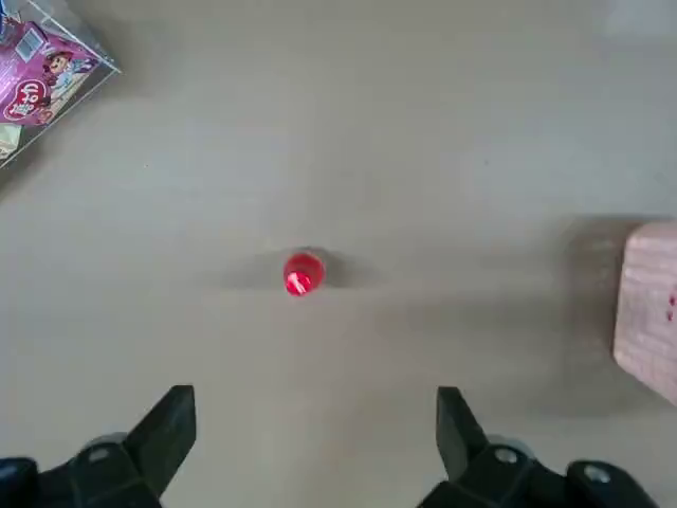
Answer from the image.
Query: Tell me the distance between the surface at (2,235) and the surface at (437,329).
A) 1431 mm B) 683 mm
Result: B
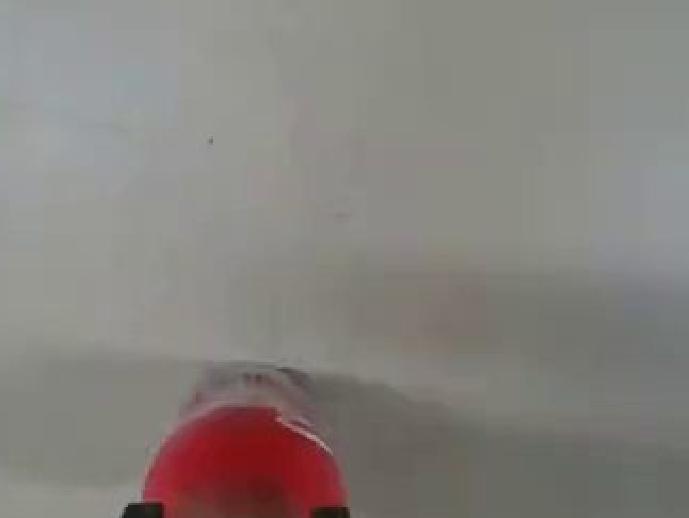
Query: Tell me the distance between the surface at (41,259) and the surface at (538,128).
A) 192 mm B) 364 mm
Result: A
